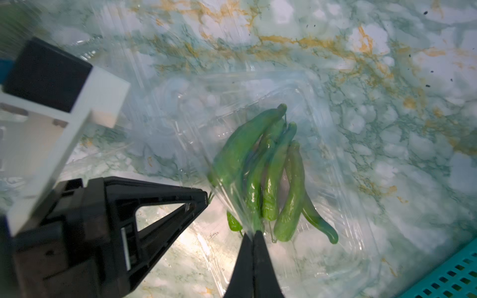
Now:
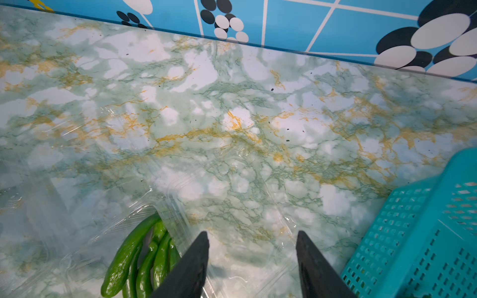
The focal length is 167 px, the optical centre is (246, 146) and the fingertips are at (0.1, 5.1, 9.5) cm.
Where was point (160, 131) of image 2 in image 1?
[265, 28]
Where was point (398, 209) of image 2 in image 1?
out of view
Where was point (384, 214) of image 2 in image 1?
out of view
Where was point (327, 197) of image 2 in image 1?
[458, 168]
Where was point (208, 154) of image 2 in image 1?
[322, 74]
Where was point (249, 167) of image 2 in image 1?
[370, 105]
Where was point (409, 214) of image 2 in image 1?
out of view
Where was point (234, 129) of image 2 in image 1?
[362, 51]
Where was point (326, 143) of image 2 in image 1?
[475, 103]
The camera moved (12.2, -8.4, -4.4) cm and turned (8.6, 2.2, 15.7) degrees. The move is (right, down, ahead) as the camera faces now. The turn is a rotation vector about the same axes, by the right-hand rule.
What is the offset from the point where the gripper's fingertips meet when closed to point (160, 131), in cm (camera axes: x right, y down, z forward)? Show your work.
Same point in image 1: (265, 28)
Lens distortion: small
Without the rotation = (265, 28) rotated by (-8.6, -2.2, -15.7) degrees = (231, 62)
Parallax in x = 231 - 160 = 71 px
Pixels from centre = 231 - 246 = -15 px
Depth = (focal length · move right - pixels from centre · move ahead) / parallax = (167 · 12.2 - (-15) · (-4.4)) / 71 = (2037.4 - 66) / 71 = 1971.4 / 71 = 27.8 cm
Right of the camera ≈ -14.5 cm
Down from the camera ≈ -2.2 cm
From the fingertips = (right, down, depth) - fingertips = (-14.5, -2.2, 27.8) - (0.1, 5.1, 9.5) = (-14.6, -7.3, 18.3) cm
Is that point where the fingertips would close? no
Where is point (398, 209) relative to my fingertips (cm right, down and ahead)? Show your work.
Same point in image 1: out of view, so can't triangulate
Depth by eye ≈ 20.5 cm
Right of the camera ≈ 18.7 cm
Down from the camera ≈ 7.4 cm
From the fingertips = (right, down, depth) - fingertips = (18.7, 7.4, 20.5) - (0.1, 5.1, 9.5) = (18.6, 2.3, 11.0) cm
Is that point where the fingertips would close? no
